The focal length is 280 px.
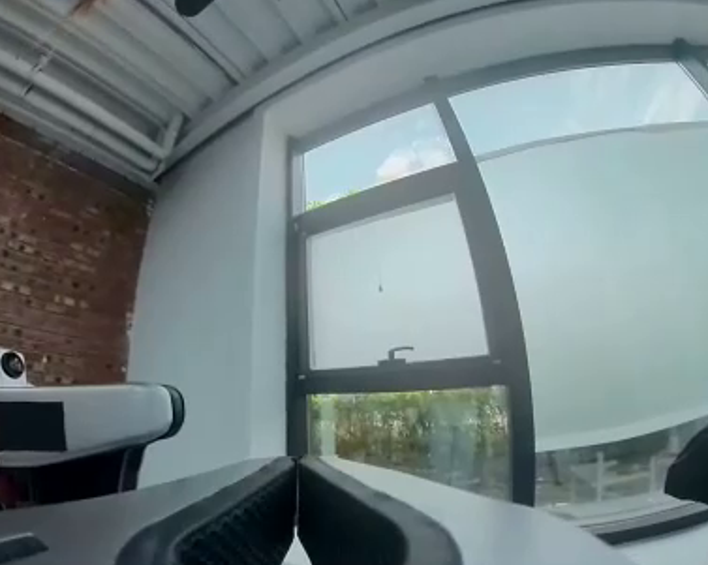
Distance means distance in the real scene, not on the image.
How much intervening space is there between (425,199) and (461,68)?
0.91m

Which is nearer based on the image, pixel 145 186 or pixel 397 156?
pixel 397 156

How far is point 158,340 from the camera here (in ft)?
4.35

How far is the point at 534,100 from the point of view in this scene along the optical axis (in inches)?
51.47

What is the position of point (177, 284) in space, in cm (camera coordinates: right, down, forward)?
(-97.6, -0.6, 138.6)

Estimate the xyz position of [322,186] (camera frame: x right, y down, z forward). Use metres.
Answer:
(-0.177, -0.567, 1.637)

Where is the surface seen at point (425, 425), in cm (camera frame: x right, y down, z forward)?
(30.6, 57.1, 107.2)

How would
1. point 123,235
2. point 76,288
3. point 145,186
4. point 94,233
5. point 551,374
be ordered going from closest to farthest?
point 551,374
point 76,288
point 94,233
point 123,235
point 145,186

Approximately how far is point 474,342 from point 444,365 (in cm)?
14.6

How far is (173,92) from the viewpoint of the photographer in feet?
5.10

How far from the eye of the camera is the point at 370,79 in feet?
4.83

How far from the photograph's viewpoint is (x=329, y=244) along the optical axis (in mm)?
1477

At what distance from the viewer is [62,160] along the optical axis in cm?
120.6

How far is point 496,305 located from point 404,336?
38.1 centimetres

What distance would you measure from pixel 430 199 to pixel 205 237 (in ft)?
3.82

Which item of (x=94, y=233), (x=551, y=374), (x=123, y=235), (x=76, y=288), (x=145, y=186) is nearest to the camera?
(x=551, y=374)

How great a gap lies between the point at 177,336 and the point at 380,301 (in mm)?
1039

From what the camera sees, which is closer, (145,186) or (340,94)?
(340,94)

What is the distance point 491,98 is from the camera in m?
1.41

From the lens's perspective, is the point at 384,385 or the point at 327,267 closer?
the point at 384,385

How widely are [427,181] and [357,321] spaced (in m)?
0.74

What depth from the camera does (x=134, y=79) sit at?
1.36 m

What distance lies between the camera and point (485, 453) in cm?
95.2
